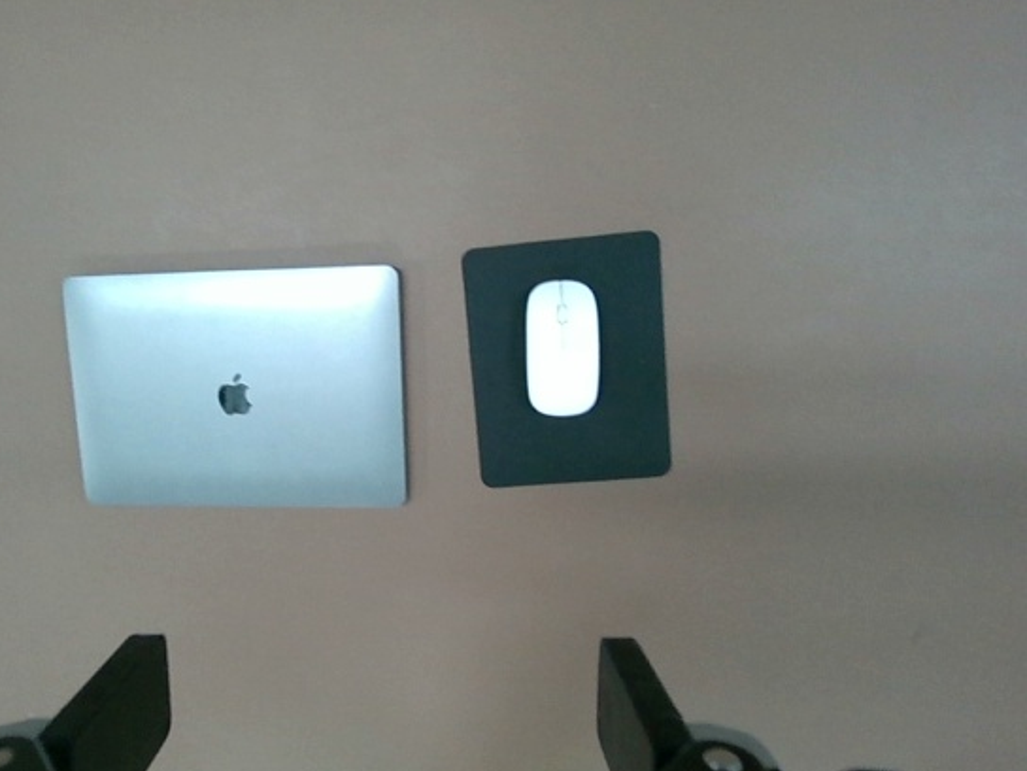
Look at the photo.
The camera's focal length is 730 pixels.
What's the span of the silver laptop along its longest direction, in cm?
30.5 centimetres
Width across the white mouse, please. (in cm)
5.9 centimetres
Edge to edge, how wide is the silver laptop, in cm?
21.1 centimetres
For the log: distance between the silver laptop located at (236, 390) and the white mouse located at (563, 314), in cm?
29.2 centimetres
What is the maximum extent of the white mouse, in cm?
11.2 centimetres
